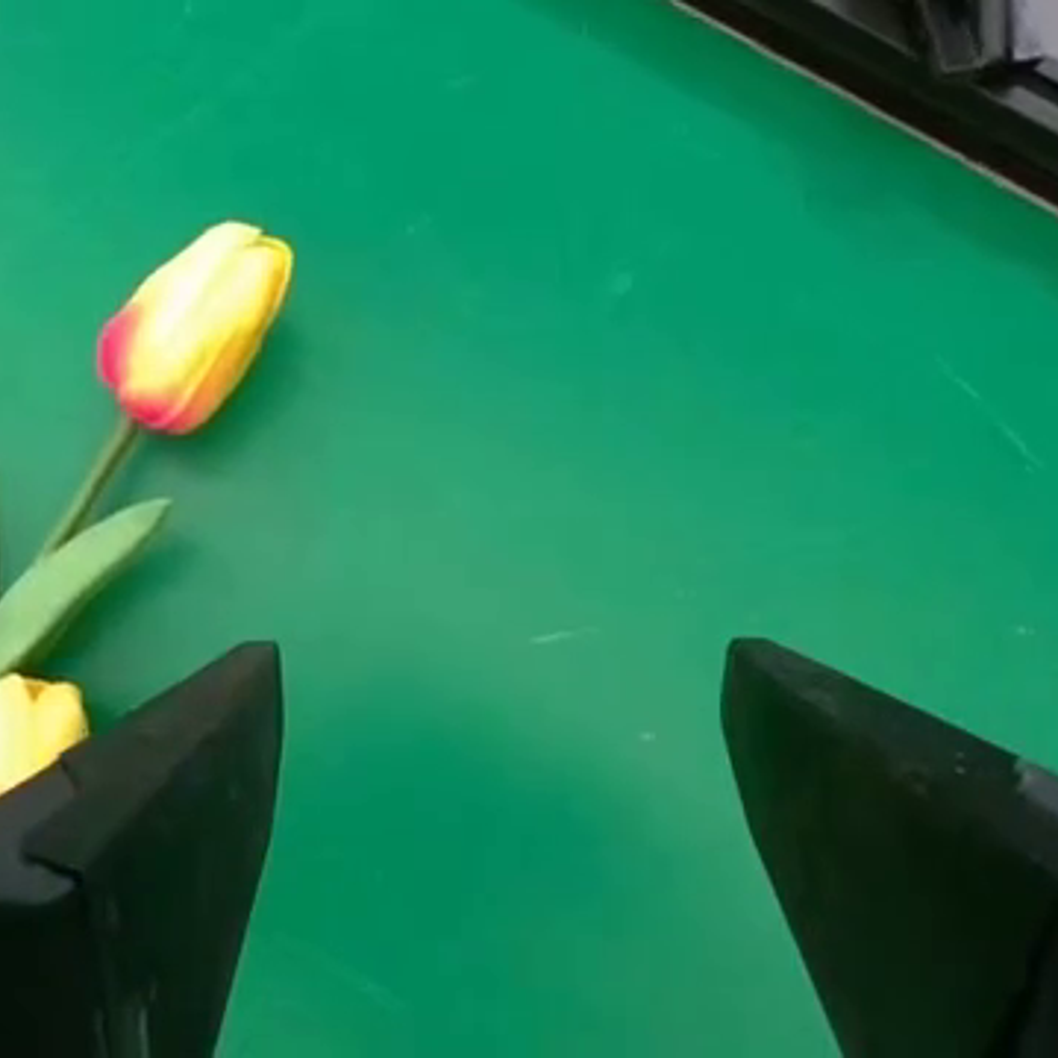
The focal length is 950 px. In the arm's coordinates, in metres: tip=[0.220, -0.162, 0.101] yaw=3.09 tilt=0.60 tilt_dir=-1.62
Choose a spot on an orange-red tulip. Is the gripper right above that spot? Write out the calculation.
Orange-red tulip: at (195, 318)
Going straight down, the gripper lands at: (461, 715)
Error right in the image ≈ -0.057 m
Error up in the image ≈ 0.082 m
Image right, in the arm's axes = (cos(yaw), sin(yaw)) = (cos(3.09), sin(3.09)) = (-0.999, 0.052)
Image up, in the arm's axes = (-sin(yaw), cos(yaw)) = (-0.052, -0.999)
Move = error right × image right + error up × image up = -0.057 × (-0.999, 0.052) + 0.082 × (-0.052, -0.999) = (0.053, -0.085) m
New position = tip + move = (0.220, -0.162) + (0.053, -0.085) = (0.273, -0.247) m
Distance to move = √(0.053² + (-0.085)²) = 0.100 m
Lined up (within 0.02 m)? 0.100 ≥ 0.02, so no
